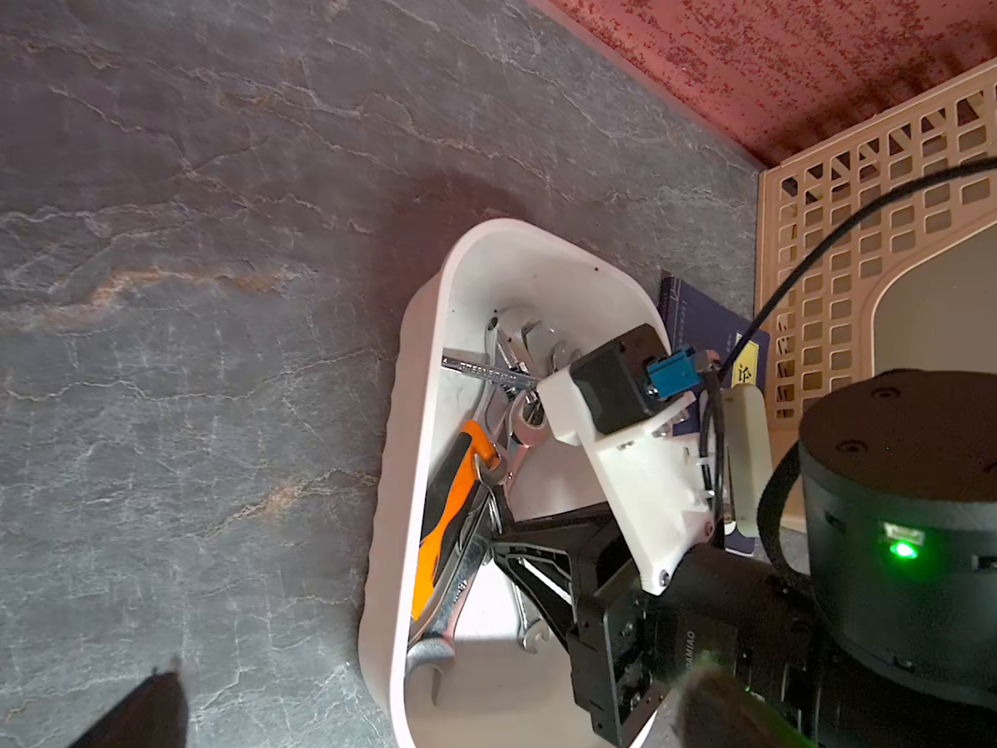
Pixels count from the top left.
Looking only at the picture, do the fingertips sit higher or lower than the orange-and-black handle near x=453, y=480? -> lower
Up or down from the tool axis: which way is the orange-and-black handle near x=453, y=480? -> down
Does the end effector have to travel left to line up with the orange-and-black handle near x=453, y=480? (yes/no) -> no
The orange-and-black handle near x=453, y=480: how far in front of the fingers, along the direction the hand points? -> 17.5 cm
